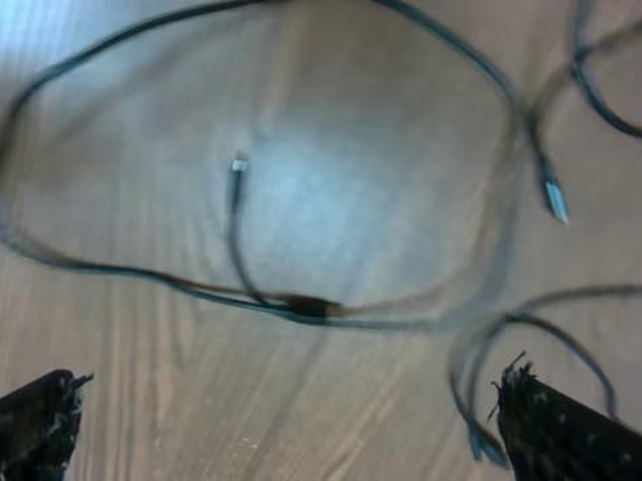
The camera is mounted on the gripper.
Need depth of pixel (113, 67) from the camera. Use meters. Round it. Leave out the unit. 0.23
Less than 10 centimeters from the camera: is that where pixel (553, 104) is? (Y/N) N
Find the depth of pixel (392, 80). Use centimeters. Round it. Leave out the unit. 25
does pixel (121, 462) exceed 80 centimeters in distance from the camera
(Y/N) N
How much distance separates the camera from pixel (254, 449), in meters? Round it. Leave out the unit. 0.36
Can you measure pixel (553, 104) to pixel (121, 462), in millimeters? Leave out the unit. 419
